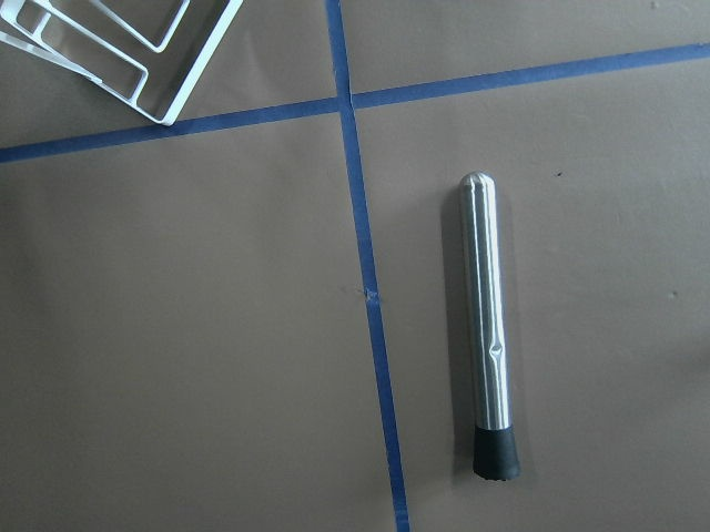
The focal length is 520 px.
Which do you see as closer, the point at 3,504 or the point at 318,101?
the point at 318,101

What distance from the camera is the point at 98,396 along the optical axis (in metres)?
0.381

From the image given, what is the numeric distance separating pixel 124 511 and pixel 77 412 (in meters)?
0.084

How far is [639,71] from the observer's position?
0.335 m

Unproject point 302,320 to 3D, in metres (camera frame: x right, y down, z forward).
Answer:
(-0.038, 0.037, 0.367)

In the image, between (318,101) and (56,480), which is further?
(56,480)

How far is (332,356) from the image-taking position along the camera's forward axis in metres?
0.369

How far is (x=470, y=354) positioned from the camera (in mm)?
356

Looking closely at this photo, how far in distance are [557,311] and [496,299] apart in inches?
1.94

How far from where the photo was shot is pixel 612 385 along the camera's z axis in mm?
361

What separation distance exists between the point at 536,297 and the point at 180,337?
254 mm

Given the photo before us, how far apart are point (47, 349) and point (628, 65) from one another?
44.9cm

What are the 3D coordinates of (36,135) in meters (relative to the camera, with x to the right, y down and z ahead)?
(-0.223, -0.093, 0.359)

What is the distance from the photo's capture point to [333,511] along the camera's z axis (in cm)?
38.3

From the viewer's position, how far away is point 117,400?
380 mm

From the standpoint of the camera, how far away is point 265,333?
1.211 feet

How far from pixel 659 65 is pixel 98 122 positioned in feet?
1.238

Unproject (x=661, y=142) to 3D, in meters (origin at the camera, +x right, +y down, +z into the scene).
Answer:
(0.202, -0.084, 0.340)

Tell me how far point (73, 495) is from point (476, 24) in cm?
44.7

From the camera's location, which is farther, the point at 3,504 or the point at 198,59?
the point at 3,504

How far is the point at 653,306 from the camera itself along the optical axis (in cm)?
35.3
